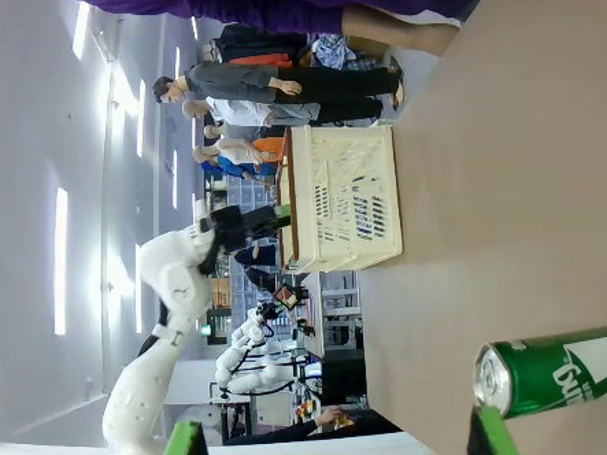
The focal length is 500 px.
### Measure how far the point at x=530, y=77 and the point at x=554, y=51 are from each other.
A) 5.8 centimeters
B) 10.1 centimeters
A) 5.8 centimeters

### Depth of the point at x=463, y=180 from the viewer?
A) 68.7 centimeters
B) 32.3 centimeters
A) 68.7 centimeters

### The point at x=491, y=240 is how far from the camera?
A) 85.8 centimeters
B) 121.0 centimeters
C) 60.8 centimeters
C) 60.8 centimeters

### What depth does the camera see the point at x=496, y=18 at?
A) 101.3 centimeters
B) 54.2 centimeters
B) 54.2 centimeters

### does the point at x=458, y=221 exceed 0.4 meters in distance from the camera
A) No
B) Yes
B) Yes

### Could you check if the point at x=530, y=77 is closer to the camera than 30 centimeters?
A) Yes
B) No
B) No

